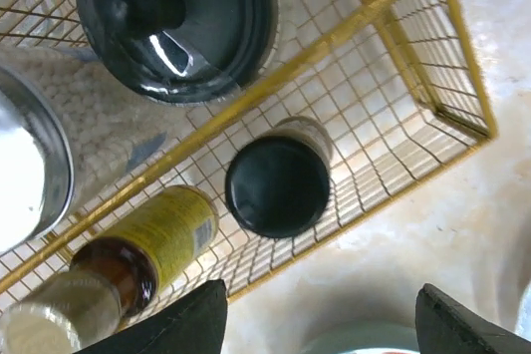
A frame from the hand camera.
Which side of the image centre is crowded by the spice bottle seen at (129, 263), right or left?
left
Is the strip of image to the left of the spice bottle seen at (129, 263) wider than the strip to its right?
no
